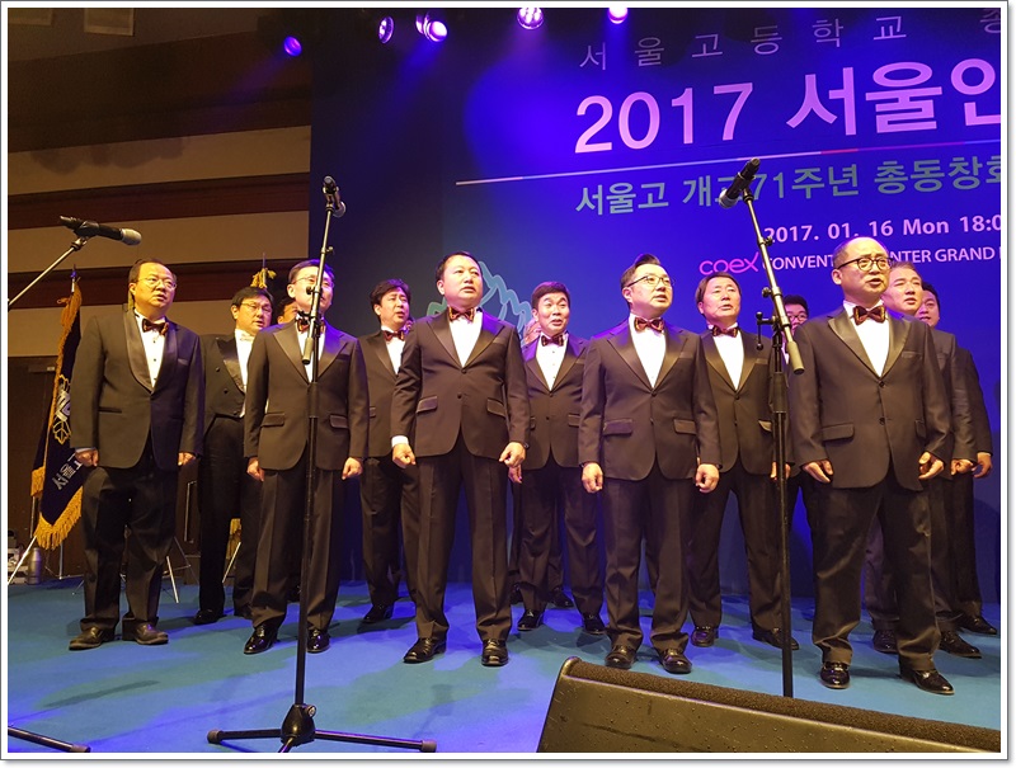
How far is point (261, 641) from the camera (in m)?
3.382
